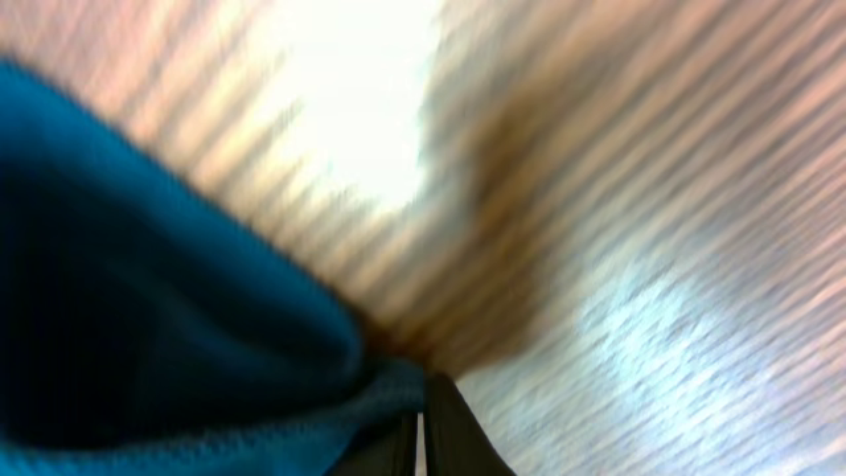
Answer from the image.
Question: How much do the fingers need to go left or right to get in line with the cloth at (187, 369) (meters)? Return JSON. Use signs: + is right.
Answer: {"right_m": -0.053}

